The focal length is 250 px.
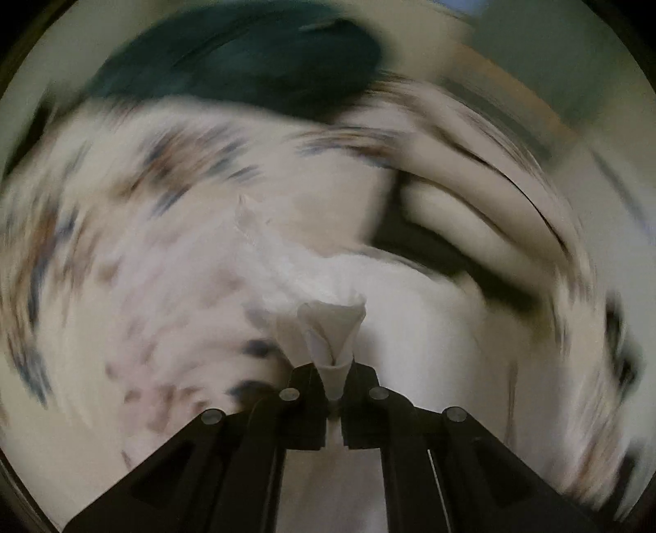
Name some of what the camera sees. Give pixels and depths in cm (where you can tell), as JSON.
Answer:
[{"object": "floral bedspread", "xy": [123, 267], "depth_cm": 17.8}, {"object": "white garment", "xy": [328, 328]}]

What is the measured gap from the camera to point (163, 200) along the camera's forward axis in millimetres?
222

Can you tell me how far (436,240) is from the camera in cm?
22.8

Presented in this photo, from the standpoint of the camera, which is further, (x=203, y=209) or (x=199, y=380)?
(x=203, y=209)

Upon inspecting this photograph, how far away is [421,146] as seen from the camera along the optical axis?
189 millimetres

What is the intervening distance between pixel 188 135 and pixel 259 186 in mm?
171

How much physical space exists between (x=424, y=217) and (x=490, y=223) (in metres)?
0.07

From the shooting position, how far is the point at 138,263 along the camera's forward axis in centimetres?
18.2

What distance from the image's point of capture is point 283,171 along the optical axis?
274 mm

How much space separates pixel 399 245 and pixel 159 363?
9.08 inches

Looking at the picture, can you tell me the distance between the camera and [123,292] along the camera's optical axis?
167 mm

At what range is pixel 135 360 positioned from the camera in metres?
0.14

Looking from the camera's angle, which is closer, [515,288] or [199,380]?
[199,380]

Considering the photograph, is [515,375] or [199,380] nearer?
[199,380]

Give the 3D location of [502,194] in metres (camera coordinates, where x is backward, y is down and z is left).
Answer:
(-0.171, -0.073, -0.158)

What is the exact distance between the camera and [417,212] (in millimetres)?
225

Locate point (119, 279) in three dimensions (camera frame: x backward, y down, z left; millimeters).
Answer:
(-171, 2, 182)
